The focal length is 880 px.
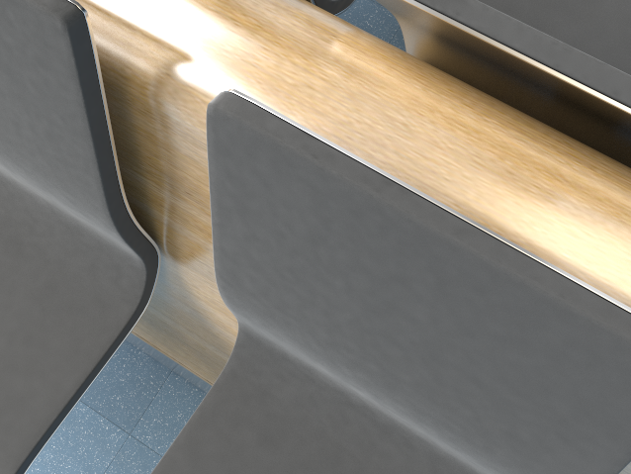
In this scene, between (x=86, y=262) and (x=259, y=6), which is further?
(x=86, y=262)

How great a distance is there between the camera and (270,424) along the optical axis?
1.23 metres

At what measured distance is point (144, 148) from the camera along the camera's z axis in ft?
3.54

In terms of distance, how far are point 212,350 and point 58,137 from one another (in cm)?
55

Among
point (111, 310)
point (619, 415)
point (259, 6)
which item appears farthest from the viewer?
point (111, 310)

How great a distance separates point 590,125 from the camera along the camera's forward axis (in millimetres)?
1095

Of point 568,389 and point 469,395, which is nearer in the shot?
point 568,389

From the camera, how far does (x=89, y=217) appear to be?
1167 mm

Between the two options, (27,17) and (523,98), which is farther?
(523,98)

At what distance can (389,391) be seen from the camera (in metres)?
0.99

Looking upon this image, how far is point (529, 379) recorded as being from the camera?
81cm

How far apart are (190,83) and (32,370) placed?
0.56m

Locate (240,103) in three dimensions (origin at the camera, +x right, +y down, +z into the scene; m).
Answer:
(-0.07, -0.12, 0.81)

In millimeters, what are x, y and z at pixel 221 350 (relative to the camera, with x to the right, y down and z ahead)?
(-155, 187, 1441)

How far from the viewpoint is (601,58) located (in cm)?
130

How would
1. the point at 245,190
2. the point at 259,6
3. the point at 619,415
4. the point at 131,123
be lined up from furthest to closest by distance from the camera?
the point at 131,123 → the point at 259,6 → the point at 245,190 → the point at 619,415

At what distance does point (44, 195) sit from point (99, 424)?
576 millimetres

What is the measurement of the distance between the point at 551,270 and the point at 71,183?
0.63 meters

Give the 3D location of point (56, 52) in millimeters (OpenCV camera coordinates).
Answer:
(-259, -184, 899)

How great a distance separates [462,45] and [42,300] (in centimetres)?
73

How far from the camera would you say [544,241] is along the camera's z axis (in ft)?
2.73

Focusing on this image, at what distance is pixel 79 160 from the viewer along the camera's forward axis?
3.41 feet

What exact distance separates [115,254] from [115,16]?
1.36 feet
